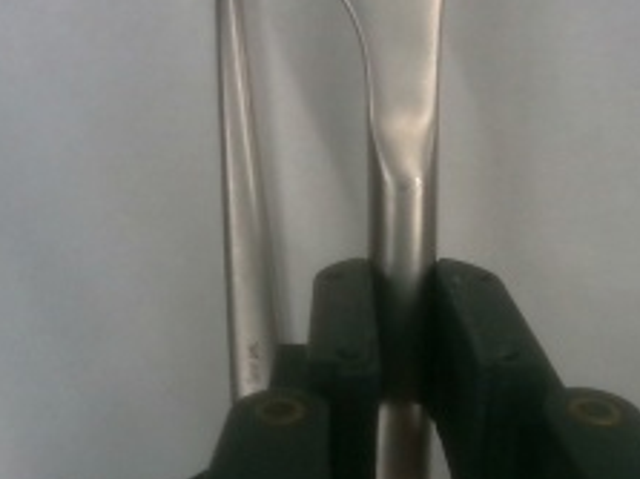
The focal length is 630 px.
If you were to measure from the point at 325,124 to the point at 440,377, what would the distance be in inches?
2.72

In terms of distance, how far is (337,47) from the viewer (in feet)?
0.45

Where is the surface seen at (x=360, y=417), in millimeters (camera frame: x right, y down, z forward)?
(5, 20, 70)

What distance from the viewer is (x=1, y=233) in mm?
144

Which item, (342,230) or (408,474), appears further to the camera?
(342,230)

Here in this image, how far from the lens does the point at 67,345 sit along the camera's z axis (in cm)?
14.2

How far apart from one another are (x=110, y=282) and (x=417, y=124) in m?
0.09

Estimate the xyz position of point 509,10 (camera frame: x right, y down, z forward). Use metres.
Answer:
(0.041, -0.049, 0.134)

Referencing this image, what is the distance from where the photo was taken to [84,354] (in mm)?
141

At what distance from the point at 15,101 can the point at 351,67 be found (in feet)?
0.25

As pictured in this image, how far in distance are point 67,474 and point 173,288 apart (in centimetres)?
4.9

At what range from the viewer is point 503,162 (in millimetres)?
132

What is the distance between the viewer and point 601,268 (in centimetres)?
12.9

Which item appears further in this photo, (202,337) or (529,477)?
(202,337)

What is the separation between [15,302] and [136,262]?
0.03m

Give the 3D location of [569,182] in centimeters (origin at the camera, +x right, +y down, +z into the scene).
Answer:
(5.3, -1.2, 13.1)

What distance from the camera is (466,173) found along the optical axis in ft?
0.44

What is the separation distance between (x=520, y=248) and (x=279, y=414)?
81 millimetres

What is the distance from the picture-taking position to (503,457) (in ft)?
0.23

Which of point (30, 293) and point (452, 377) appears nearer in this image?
point (452, 377)

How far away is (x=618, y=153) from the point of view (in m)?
0.13
